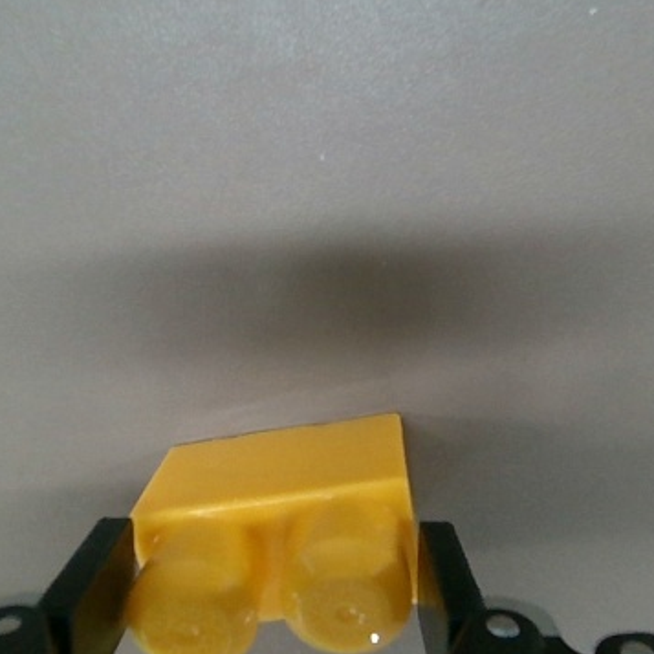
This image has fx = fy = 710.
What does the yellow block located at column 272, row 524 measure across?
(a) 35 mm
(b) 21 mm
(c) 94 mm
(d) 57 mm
d
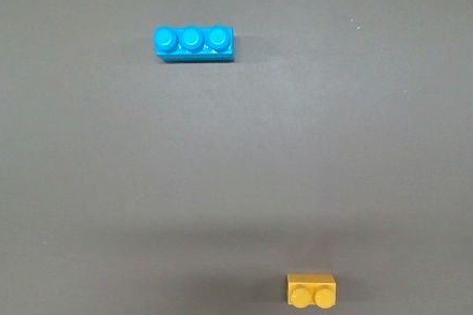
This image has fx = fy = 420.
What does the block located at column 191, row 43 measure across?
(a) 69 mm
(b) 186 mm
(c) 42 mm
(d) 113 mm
c
